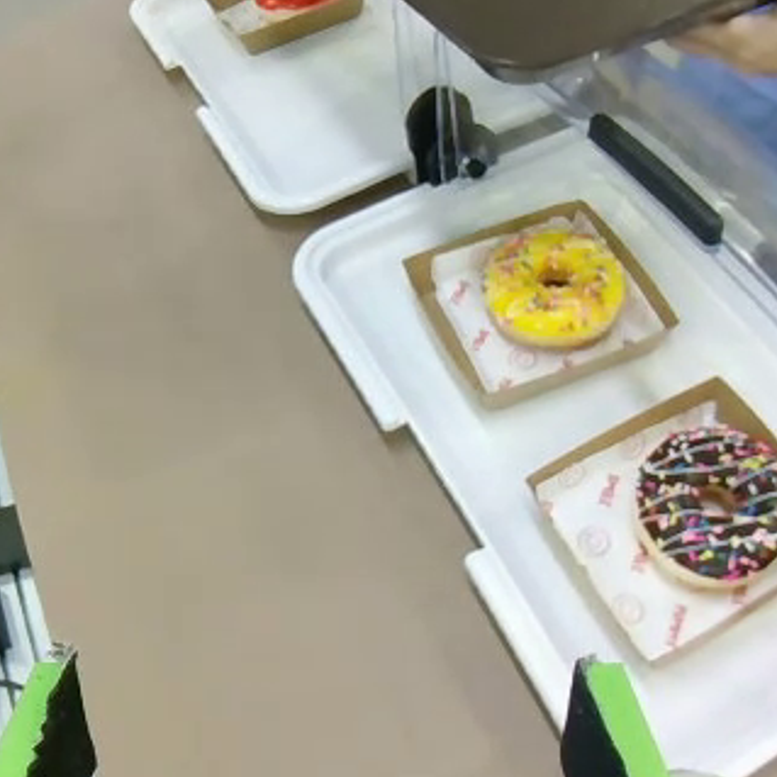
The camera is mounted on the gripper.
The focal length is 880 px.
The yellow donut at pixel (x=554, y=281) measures 0.092 meters across.
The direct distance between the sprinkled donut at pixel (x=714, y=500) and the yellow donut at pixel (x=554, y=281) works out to 0.191 meters.
